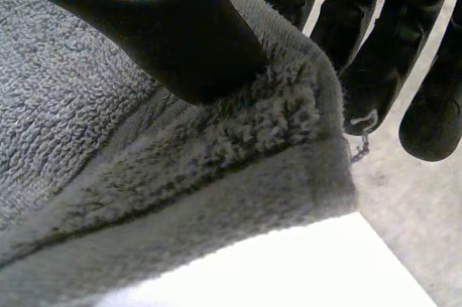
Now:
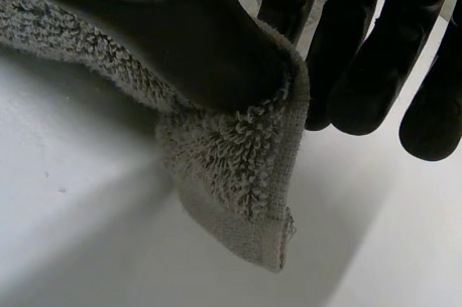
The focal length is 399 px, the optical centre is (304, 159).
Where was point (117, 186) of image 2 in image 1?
out of view
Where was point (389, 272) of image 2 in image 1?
out of view
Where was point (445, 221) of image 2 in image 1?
out of view
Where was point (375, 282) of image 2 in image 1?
out of view
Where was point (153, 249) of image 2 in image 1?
out of view
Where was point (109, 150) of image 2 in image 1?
out of view
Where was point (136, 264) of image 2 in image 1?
out of view
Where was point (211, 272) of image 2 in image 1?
out of view
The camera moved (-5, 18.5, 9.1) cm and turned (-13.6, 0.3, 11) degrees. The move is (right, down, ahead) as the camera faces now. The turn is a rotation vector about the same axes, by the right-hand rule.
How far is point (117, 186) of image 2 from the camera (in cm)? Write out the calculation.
Same point in image 1: out of view, so can't triangulate
Depth: about 14.6 cm
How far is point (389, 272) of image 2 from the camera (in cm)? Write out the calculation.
Same point in image 1: out of view, so can't triangulate
Depth: about 18.7 cm
